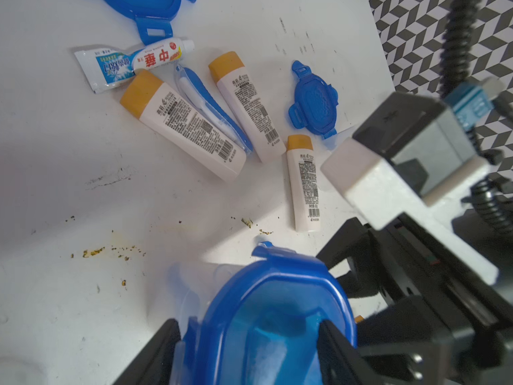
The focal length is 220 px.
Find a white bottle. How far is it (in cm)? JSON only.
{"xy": [150, 99], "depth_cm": 19.7}
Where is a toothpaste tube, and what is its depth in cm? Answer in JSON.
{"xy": [110, 67], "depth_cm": 19.7}
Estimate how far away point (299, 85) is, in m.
0.33
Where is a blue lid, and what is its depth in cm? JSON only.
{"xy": [312, 112], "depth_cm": 33.3}
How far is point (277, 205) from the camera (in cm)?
29.0
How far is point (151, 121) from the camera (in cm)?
20.2
